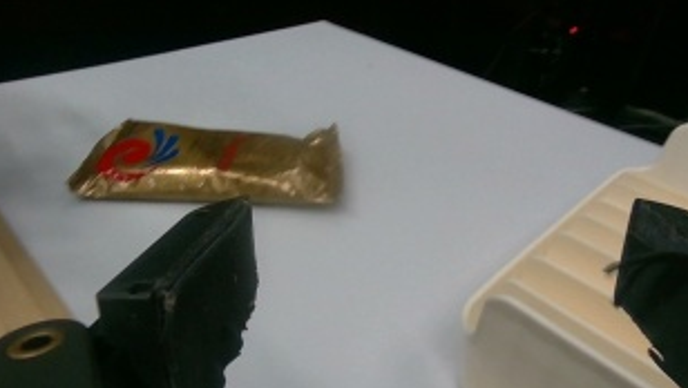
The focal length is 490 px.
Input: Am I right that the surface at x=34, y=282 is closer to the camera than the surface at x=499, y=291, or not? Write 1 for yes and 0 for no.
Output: 0
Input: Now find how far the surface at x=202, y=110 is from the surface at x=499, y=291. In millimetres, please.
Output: approx 365 mm
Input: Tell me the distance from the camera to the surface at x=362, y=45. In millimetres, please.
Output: Around 680 mm.
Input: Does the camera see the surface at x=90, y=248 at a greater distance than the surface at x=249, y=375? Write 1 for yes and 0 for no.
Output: 1
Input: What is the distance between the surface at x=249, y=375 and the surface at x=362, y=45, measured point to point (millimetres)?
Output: Just about 529 mm.
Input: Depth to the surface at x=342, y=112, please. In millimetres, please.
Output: 507 mm from the camera.
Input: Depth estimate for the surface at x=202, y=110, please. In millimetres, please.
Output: 498 mm.
